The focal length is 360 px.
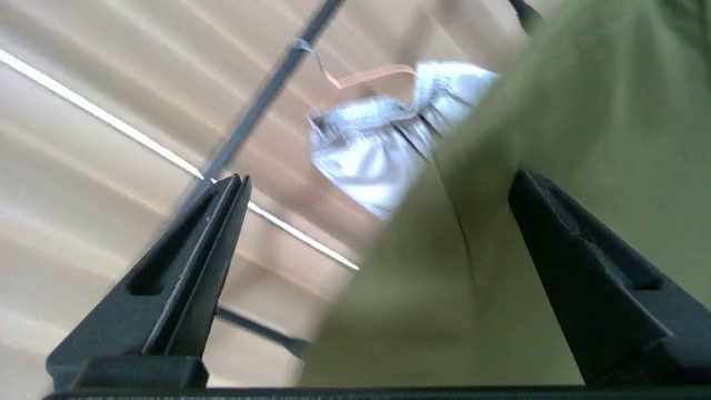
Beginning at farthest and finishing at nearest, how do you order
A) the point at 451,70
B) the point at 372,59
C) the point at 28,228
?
1. the point at 372,59
2. the point at 28,228
3. the point at 451,70

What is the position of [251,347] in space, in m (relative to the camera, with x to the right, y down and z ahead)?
(-0.247, 0.372, 0.931)

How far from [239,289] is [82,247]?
0.32 metres

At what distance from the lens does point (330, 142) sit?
0.62m

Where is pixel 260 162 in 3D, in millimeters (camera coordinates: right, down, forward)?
(-198, -89, 820)

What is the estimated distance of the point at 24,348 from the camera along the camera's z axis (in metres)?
0.71

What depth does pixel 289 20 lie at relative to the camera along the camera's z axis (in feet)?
2.49

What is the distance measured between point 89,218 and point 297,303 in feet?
1.64

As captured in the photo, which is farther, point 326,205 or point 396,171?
point 326,205

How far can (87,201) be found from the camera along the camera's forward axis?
69.2 cm

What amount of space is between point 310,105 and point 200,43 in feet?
0.82

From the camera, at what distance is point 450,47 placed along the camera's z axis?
0.93 metres

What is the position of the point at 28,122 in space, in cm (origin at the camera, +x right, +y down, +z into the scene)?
(-55.0, -13.7, 62.4)

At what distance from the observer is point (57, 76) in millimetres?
622

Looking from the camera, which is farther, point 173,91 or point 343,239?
point 343,239

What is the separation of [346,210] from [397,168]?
1.123 ft

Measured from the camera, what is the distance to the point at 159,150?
0.72 meters

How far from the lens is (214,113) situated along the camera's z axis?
74.7 cm

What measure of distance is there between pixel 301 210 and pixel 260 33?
1.276 ft

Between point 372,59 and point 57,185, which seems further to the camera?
point 372,59

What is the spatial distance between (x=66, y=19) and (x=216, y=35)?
0.24 metres

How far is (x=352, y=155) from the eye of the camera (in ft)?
2.10

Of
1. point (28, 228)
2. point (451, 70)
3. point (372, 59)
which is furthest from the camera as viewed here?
point (372, 59)
